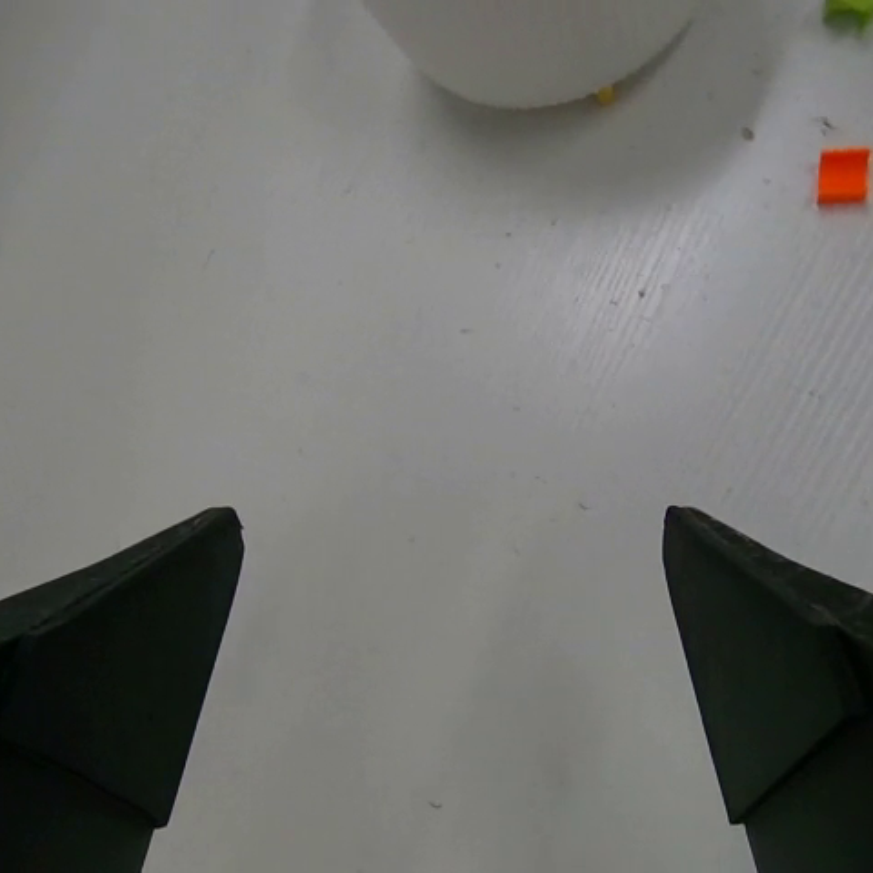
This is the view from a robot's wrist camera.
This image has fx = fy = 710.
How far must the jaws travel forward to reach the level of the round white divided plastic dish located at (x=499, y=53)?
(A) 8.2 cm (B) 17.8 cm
(B)
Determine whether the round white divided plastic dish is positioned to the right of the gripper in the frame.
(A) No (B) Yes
(B)
